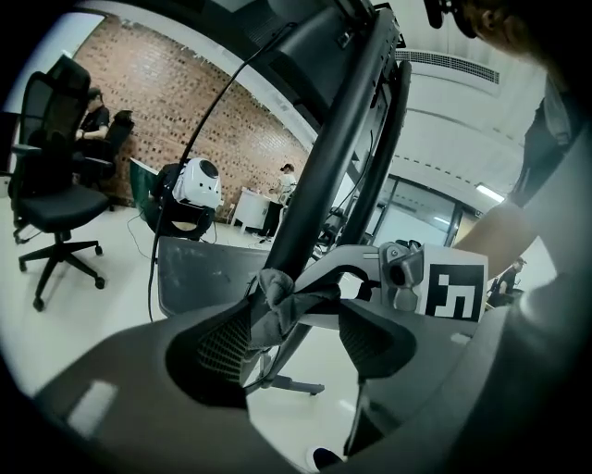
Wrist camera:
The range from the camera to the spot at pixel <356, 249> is 5.8 inches.
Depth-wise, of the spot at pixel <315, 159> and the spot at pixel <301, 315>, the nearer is the spot at pixel <301, 315>.
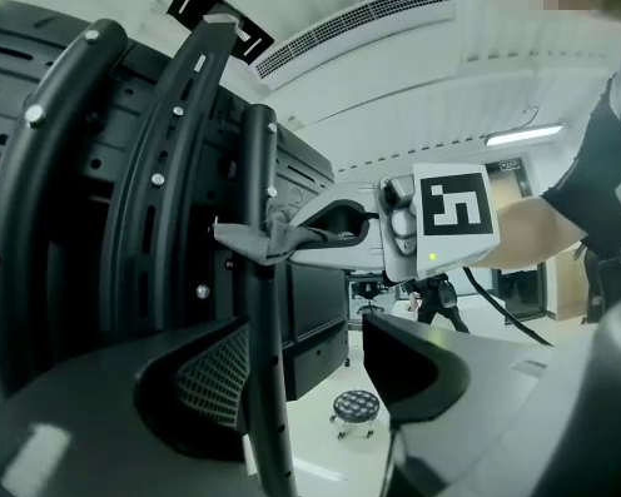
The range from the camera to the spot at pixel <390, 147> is 101.4 inches.
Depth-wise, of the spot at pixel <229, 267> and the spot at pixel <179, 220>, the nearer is the spot at pixel <179, 220>.
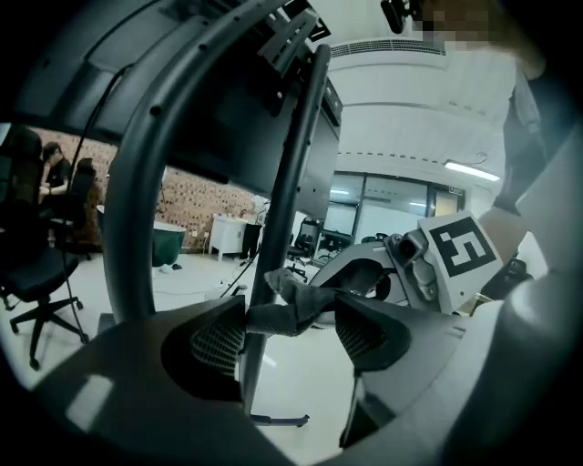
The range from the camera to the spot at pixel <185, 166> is 7.2 inches.
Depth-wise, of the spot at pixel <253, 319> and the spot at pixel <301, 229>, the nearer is the spot at pixel <253, 319>.
